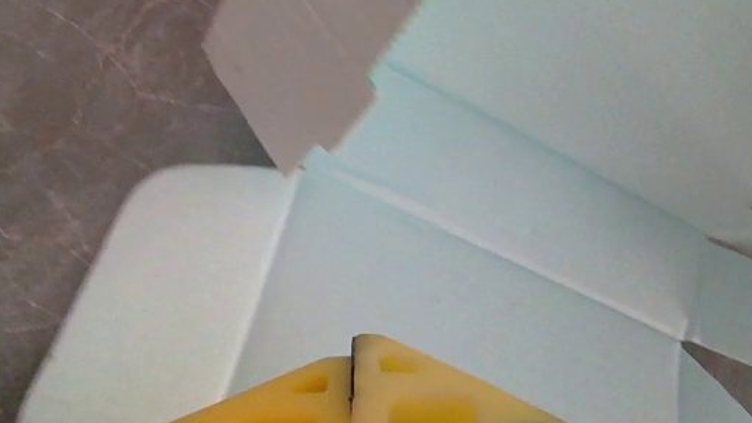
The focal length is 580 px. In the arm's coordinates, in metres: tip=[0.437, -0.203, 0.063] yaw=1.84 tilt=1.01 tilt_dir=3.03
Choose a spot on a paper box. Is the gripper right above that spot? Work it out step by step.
Paper box: pixel (448, 235)
Where the gripper would land: (251, 388)
Gap right in the picture ≈ 0.058 m
Gap up in the picture ≈ 0.045 m
Picture right, in the arm's axes = (cos(yaw), sin(yaw)) = (cos(1.84), sin(1.84)) = (-0.266, 0.964)
Picture up, in the arm's axes = (-sin(yaw), cos(yaw)) = (-0.964, -0.266)
Move = gap right · picture right + gap up · picture up = 0.058 · (-0.266, 0.964) + 0.045 · (-0.964, -0.266) = (-0.059, 0.044) m
Target = tip + move = (0.437, -0.203) + (-0.059, 0.044) = (0.378, -0.159) m
Length of the move = √((-0.059)² + 0.044²) = 0.074 m
Lined up (within 0.02 m)? 0.074 ≥ 0.02, so no
